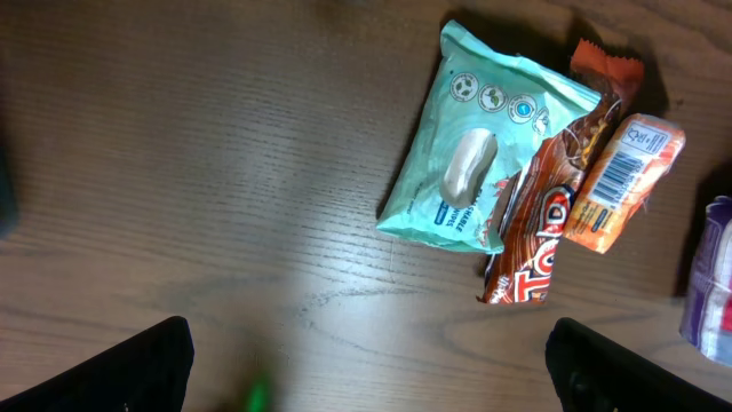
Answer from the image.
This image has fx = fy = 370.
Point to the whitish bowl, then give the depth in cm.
I'd need a view that shows the whitish bowl, and this one doesn't.

Find a brown candy bar and give the pixel.
(538,223)

What depth does the camera see the teal pouch at? Roughly is fine.
I'd estimate 19 cm.

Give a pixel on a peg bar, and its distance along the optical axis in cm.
I can't answer that: there isn't a peg bar in the photo.

